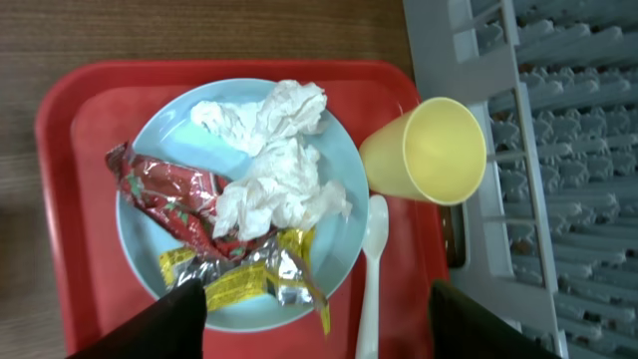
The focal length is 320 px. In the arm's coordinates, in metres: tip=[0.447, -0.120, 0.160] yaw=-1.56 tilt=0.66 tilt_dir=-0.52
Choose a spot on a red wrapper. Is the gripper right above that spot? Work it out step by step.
Red wrapper: pixel (169, 194)
Spot straight below the gripper: (246, 247)
Gap right in the image ≈ -0.049 m
Gap up in the image ≈ 0.035 m
Image right, in the arm's axes = (cos(yaw), sin(yaw)) = (cos(-1.56), sin(-1.56)) = (0.011, -1.000)
Image up, in the arm's axes = (-sin(yaw), cos(yaw)) = (1.000, 0.011)
Move = gap right · image right + gap up · image up = -0.049 · (0.011, -1.000) + 0.035 · (1.000, 0.011) = (0.034, 0.049) m
Goal = tip + move = (0.447, -0.120) + (0.034, 0.049) = (0.481, -0.071) m
Length of the move = √(0.034² + 0.049²) = 0.060 m
Lined up (within 0.02 m)? 0.060 ≥ 0.02, so no
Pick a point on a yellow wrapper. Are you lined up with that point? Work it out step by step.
Yellow wrapper: pixel (249, 278)
Spot straight below the gripper: (246, 247)
Gap right in the image ≈ 0.005 m
Gap up in the image ≈ -0.022 m
Image right, in the arm's axes = (cos(yaw), sin(yaw)) = (cos(-1.56), sin(-1.56)) = (0.011, -1.000)
Image up, in the arm's axes = (-sin(yaw), cos(yaw)) = (1.000, 0.011)
Move = gap right · image right + gap up · image up = 0.005 · (0.011, -1.000) + (-0.022) · (1.000, 0.011) = (-0.022, -0.005) m
Goal = tip + move = (0.447, -0.120) + (-0.022, -0.005) = (0.425, -0.125) m
Length of the move = √((-0.022)² + (-0.005)²) = 0.023 m
Lined up (within 0.02 m)? 0.023 ≥ 0.02, so no
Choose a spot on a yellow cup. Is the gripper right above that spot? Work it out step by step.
Yellow cup: pixel (429, 149)
Spot straight below the gripper: (246, 247)
Gap right in the image ≈ 0.147 m
Gap up in the image ≈ 0.077 m
Image right, in the arm's axes = (cos(yaw), sin(yaw)) = (cos(-1.56), sin(-1.56)) = (0.011, -1.000)
Image up, in the arm's axes = (-sin(yaw), cos(yaw)) = (1.000, 0.011)
Move = gap right · image right + gap up · image up = 0.147 · (0.011, -1.000) + 0.077 · (1.000, 0.011) = (0.079, -0.146) m
Goal = tip + move = (0.447, -0.120) + (0.079, -0.146) = (0.526, -0.266) m
Length of the move = √(0.079² + (-0.146)²) = 0.166 m
Lined up (within 0.02 m)? 0.166 ≥ 0.02, so no
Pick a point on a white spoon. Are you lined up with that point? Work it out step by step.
White spoon: pixel (373, 269)
Spot straight below the gripper: (246, 247)
Gap right in the image ≈ 0.113 m
Gap up in the image ≈ -0.025 m
Image right, in the arm's axes = (cos(yaw), sin(yaw)) = (cos(-1.56), sin(-1.56)) = (0.011, -1.000)
Image up, in the arm's axes = (-sin(yaw), cos(yaw)) = (1.000, 0.011)
Move = gap right · image right + gap up · image up = 0.113 · (0.011, -1.000) + (-0.025) · (1.000, 0.011) = (-0.024, -0.113) m
Goal = tip + move = (0.447, -0.120) + (-0.024, -0.113) = (0.423, -0.233) m
Length of the move = √((-0.024)² + (-0.113)²) = 0.116 m
Lined up (within 0.02 m)? 0.116 ≥ 0.02, so no
